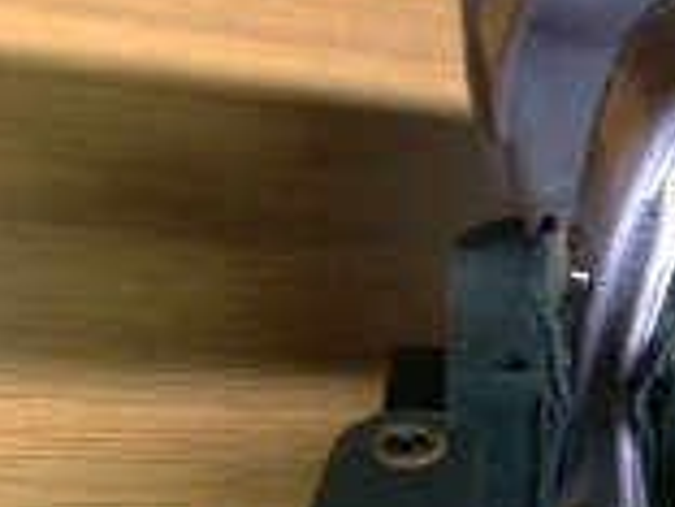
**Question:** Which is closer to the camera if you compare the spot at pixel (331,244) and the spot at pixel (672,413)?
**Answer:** The spot at pixel (672,413)

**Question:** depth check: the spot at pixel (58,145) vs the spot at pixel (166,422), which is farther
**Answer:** The spot at pixel (58,145)

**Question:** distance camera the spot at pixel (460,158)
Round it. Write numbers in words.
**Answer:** Twenty centimetres

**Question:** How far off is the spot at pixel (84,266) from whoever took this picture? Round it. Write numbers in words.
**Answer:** Sixteen centimetres

